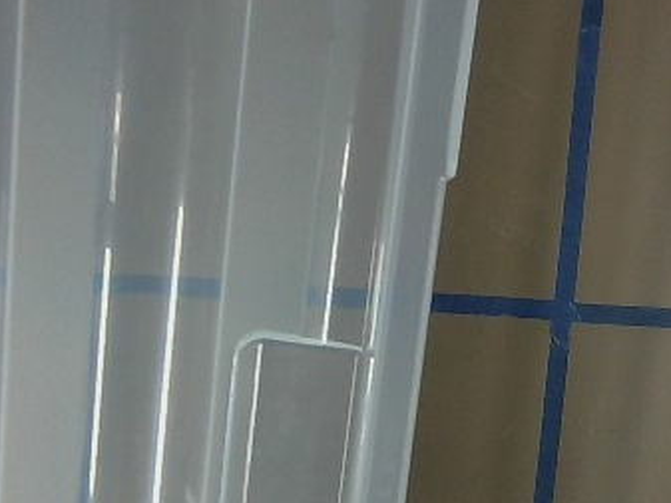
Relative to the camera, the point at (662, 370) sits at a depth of 451 millimetres.
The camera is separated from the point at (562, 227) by 444 millimetres.
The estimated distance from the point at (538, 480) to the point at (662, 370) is 84 millimetres.
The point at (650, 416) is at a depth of 455 millimetres.
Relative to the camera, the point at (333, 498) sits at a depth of 402 millimetres.
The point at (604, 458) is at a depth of 459 millimetres.
